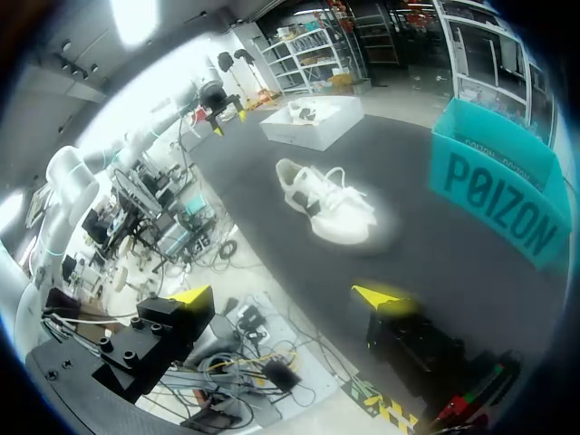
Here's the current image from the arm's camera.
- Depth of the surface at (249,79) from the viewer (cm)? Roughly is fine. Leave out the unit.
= 389
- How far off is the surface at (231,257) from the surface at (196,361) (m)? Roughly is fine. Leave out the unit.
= 0.94
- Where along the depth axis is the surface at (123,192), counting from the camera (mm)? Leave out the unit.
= 1531
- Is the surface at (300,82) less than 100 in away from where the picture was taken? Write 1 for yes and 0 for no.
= 0
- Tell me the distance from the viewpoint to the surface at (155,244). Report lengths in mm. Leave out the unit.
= 1756
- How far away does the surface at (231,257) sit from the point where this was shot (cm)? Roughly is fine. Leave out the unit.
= 161
